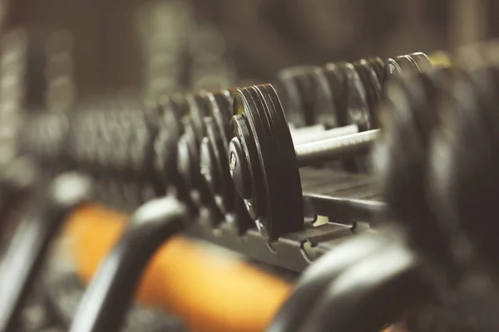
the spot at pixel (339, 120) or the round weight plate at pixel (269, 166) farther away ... spot at pixel (339, 120)
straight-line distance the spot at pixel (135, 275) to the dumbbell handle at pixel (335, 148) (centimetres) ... 41.1
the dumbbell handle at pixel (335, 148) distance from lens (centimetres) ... 118.5
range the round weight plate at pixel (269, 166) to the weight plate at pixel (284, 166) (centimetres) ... 2.0
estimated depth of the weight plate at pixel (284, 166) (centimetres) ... 109.5
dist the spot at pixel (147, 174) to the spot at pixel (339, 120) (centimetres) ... 38.5
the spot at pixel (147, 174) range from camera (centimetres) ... 163.4
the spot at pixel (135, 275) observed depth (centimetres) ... 142.8
